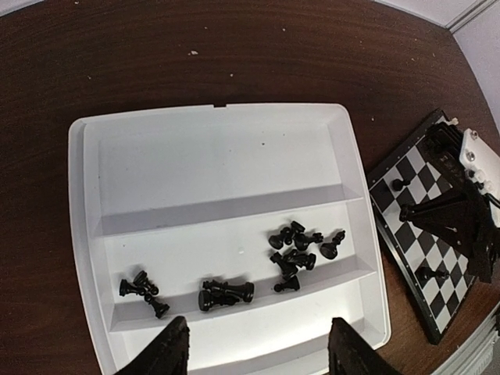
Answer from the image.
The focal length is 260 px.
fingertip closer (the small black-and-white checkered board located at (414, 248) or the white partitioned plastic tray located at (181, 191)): white partitioned plastic tray
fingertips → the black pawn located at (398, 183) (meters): 0.278
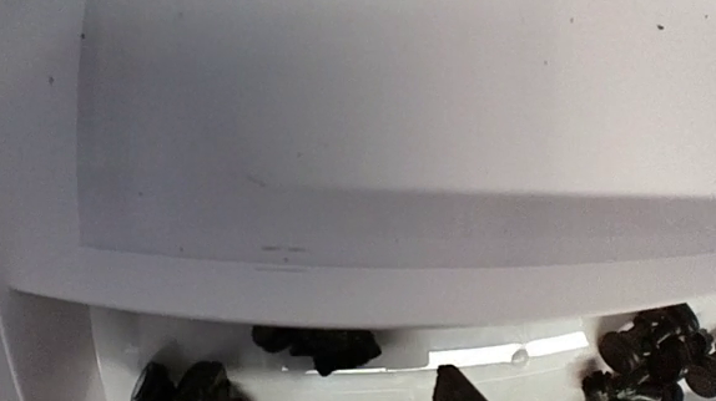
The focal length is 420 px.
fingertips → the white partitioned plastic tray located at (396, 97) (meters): 0.073
